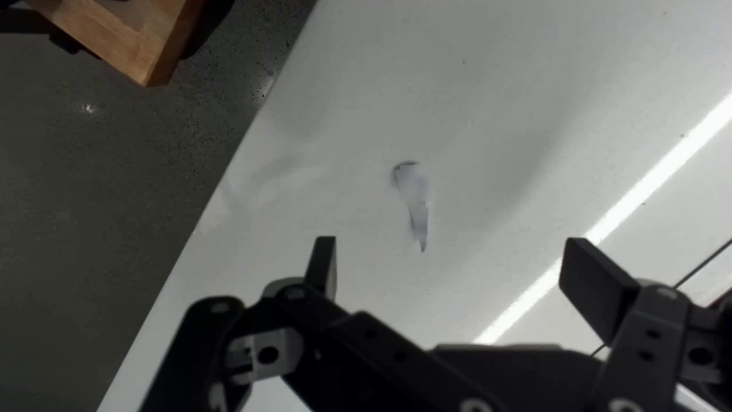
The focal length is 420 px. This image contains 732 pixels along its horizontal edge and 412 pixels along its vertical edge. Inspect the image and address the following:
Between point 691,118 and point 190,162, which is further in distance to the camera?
point 190,162

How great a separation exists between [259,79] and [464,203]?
3.245 feet

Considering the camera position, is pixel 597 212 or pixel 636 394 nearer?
pixel 636 394

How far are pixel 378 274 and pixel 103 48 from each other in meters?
0.259

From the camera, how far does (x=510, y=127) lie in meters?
0.178

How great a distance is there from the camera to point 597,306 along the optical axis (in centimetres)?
13.5

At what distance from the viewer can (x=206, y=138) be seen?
1148 mm

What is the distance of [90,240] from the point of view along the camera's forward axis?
1.315 meters

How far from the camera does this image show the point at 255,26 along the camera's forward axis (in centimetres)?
101.9

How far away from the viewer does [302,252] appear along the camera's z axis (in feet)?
0.705

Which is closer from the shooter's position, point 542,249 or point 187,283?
point 542,249

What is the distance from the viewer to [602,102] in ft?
0.557

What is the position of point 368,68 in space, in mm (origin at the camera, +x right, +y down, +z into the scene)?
(-1, -59, 179)

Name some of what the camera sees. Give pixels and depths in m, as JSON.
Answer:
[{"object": "small white paper strip", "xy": [420, 214], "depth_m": 0.198}, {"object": "glossy white kitchen counter", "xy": [514, 96], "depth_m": 0.174}]

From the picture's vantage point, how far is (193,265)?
0.749 feet

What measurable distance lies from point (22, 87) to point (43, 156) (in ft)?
0.636

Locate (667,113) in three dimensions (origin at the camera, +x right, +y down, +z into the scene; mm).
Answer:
(119, -38, 168)

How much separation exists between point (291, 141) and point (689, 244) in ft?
0.602
